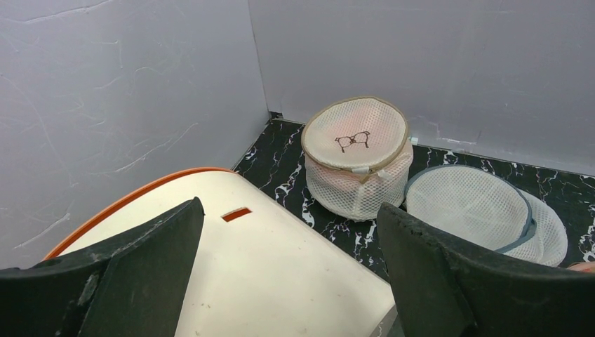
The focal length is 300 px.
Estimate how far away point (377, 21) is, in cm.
50.1
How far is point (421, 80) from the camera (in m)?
0.538
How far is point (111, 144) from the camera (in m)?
0.382
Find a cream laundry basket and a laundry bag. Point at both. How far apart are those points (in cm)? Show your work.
Cream laundry basket: at (358, 149), depth ≈ 46.4 cm
Laundry bag: at (467, 203), depth ≈ 44.3 cm
Offset across the image ≈ 17.7 cm
Depth offset = 46.4 - 44.3 = 2.1 cm
Total distance = √(offset across the image² + depth offset²) = √(17.7² + 2.1²) = 17.8 cm
